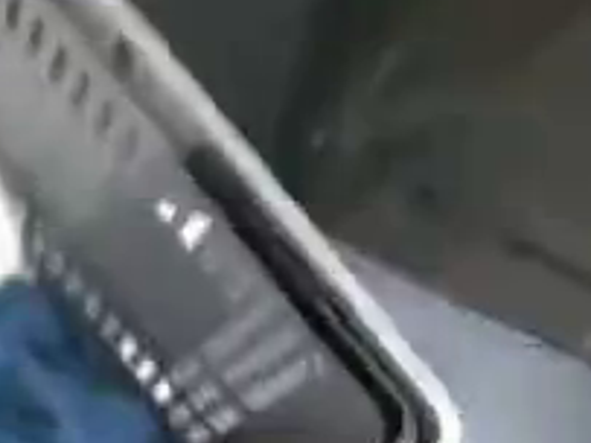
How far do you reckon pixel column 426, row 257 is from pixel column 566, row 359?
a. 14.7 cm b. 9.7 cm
b. 9.7 cm
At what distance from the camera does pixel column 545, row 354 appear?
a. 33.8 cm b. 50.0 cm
b. 50.0 cm
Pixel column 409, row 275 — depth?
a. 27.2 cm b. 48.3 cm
b. 48.3 cm
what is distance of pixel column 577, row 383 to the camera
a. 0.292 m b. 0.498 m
b. 0.498 m
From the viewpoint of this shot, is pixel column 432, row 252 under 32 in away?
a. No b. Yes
b. Yes
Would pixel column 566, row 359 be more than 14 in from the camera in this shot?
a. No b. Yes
b. Yes
